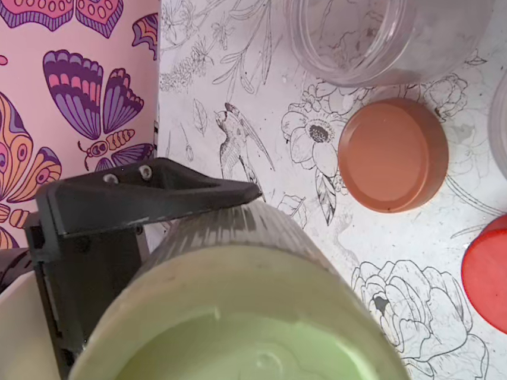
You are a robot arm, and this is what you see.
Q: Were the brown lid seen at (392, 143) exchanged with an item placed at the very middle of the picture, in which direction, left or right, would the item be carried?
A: right
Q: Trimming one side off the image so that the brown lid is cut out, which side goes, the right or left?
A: right
